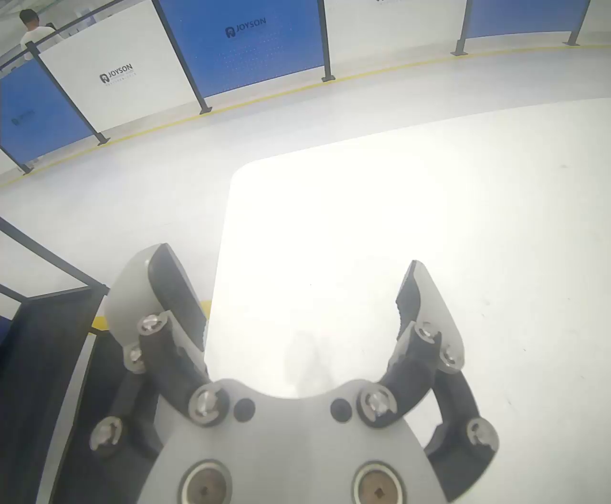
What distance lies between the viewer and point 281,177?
42.2 cm

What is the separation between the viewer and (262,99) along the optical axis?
2267 mm

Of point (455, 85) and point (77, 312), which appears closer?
point (77, 312)

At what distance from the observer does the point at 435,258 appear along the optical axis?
261 millimetres

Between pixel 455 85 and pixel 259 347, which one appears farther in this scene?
pixel 455 85

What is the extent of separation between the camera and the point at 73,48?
2008mm

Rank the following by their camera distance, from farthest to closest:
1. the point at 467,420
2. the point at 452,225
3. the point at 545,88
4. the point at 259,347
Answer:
the point at 545,88, the point at 452,225, the point at 259,347, the point at 467,420

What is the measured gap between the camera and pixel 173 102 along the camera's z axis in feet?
7.56

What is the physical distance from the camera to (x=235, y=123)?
83.41 inches

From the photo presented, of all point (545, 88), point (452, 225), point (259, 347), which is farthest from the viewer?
point (545, 88)

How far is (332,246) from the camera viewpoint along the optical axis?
304 millimetres

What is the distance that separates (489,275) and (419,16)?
2768mm

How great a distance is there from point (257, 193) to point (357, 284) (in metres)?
0.26

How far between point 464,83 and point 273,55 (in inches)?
64.41

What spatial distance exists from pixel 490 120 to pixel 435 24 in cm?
249.2

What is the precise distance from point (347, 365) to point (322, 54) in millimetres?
2628

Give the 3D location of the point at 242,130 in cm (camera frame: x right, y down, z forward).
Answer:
(-48.1, -112.6, 200.7)

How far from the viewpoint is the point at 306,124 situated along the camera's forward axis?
5.971 feet

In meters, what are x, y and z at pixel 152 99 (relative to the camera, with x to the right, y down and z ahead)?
(-1.512, -1.617, 2.282)

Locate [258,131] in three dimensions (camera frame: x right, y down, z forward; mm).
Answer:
(-325, -1077, 1934)

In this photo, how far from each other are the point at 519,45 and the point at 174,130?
132.27 inches

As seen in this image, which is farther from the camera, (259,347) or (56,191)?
(56,191)

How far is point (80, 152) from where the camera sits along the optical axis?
2586 millimetres
